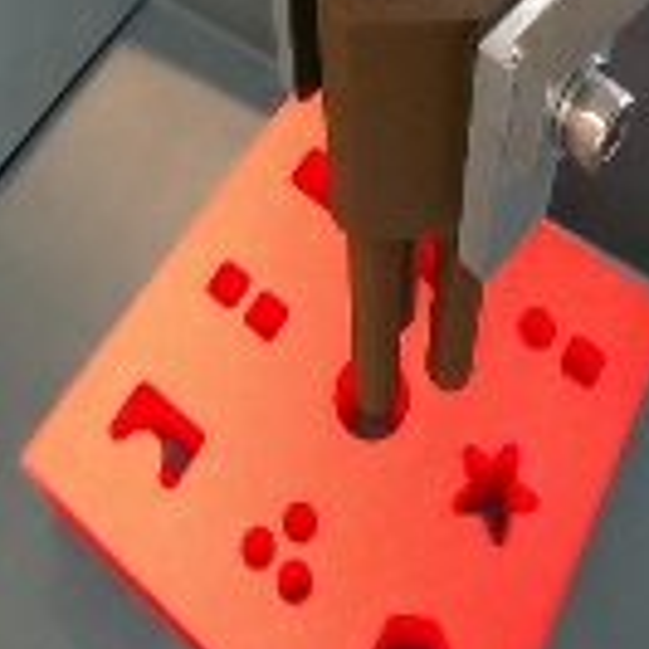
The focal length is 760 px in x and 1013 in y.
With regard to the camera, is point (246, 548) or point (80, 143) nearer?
point (246, 548)

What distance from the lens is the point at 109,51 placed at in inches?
20.79

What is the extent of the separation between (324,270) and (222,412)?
0.251 feet

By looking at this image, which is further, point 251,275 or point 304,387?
point 251,275

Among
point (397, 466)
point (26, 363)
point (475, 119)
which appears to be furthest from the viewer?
point (26, 363)

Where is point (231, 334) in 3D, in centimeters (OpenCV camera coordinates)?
(-4.5, 0.3, 38.2)

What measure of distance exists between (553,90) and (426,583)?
0.809ft

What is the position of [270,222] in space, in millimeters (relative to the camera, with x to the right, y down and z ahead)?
(-28, -41, 407)

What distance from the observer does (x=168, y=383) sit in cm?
37.3

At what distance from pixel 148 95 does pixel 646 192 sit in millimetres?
319

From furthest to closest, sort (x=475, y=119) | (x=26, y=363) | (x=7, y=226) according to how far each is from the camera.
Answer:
(x=7, y=226), (x=26, y=363), (x=475, y=119)

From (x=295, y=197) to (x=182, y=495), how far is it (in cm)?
13.5

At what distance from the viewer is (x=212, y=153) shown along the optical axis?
490 mm

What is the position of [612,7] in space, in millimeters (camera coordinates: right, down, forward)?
(41, -34, 104)

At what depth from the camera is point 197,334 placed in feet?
1.26

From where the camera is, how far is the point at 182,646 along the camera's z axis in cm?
37.5

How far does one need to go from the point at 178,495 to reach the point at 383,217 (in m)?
0.23

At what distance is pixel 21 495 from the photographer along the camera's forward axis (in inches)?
16.06

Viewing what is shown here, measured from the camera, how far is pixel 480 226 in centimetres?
13.3

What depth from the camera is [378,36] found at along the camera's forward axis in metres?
0.12

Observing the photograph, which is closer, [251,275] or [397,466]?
[397,466]

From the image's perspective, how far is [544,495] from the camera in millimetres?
343
